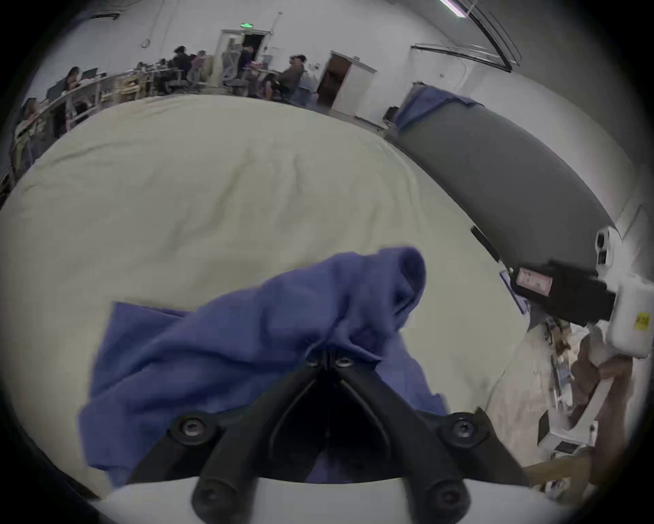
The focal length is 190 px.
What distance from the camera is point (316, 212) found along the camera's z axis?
295 millimetres

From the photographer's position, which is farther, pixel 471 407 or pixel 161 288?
pixel 471 407

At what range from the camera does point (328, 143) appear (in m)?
0.575

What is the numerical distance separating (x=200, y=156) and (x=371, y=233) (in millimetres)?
359

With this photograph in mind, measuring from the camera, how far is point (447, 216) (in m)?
0.551

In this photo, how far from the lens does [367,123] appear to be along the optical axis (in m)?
6.095

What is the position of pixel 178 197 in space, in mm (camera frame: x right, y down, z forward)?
(-211, -92, 213)

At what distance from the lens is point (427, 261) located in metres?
0.327

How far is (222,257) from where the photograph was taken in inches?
7.42

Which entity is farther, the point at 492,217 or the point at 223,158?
the point at 492,217

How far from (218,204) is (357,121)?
7.239 m

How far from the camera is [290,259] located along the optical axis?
0.722ft

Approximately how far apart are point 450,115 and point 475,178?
1.296ft

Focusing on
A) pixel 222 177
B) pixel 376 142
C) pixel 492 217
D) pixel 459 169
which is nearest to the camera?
pixel 222 177

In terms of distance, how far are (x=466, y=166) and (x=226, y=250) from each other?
97.2cm

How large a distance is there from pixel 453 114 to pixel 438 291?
99.6cm

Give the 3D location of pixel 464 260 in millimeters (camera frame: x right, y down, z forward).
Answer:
(344, -6, 410)

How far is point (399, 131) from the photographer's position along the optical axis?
40.17 inches

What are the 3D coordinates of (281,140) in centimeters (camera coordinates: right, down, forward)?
(-12.6, -33.2, 45.4)

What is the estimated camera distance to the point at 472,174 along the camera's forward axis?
64.2cm

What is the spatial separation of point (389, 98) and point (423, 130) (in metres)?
7.234

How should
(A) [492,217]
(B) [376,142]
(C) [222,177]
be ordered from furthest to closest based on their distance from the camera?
(B) [376,142] > (A) [492,217] > (C) [222,177]

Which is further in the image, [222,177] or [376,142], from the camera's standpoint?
[376,142]
